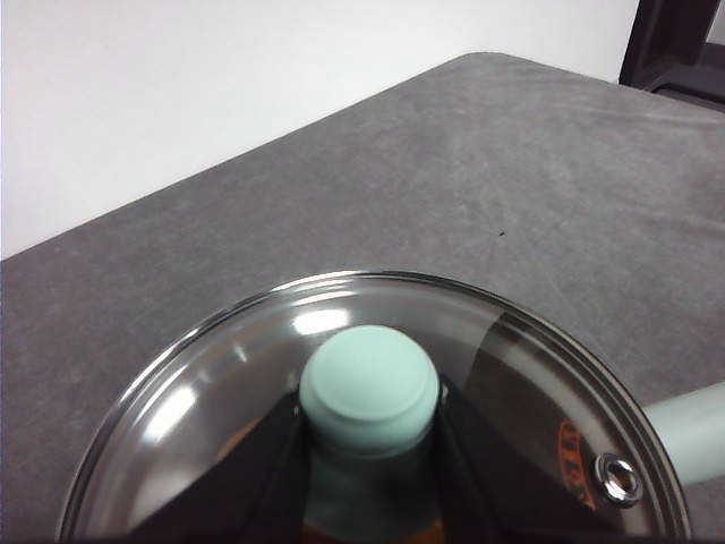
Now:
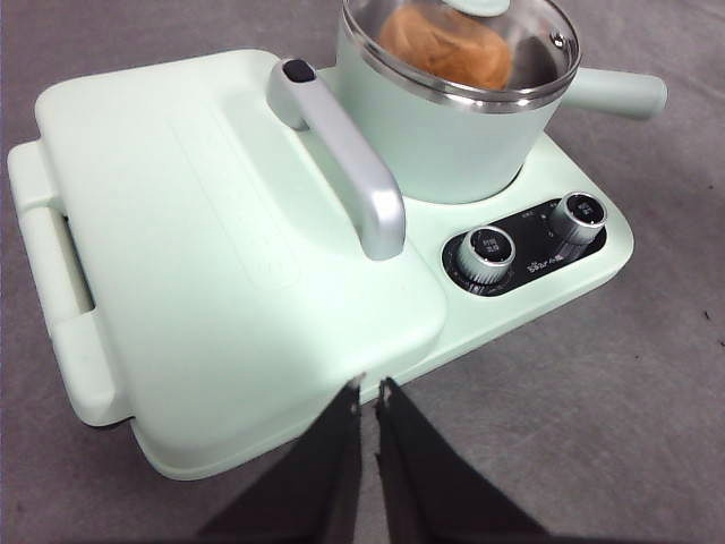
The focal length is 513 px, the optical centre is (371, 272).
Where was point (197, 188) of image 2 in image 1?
out of view
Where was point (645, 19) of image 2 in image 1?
[592, 156]
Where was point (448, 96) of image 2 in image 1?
out of view
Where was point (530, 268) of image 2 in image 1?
out of view
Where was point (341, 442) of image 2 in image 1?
on the gripper
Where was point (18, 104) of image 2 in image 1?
out of view
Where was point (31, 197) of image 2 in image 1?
out of view
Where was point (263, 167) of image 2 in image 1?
out of view
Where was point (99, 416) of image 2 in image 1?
out of view
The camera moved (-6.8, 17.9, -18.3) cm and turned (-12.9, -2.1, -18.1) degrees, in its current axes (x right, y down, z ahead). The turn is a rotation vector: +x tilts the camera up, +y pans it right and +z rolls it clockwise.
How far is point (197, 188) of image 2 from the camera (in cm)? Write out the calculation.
Same point in image 1: out of view, so can't triangulate
Depth by eye ≈ 29.6 cm
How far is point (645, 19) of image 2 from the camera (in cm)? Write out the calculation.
Same point in image 1: (592, 156)
Lens distortion: small
Without the rotation = (592, 156) rotated by (12.9, 2.1, 18.1) degrees = (676, 112)
Shift in y = 112 - 19 = 93 px
Pixels from centre = 112 - 272 = -160 px
Depth = (focal length * move down - pixels from centre * move ahead) / shift = (513 * 17.9 - (-160) * (-18.3)) / 93 = (9182.7 - 2928) / 93 = 6254.7 / 93 = 67.3 cm
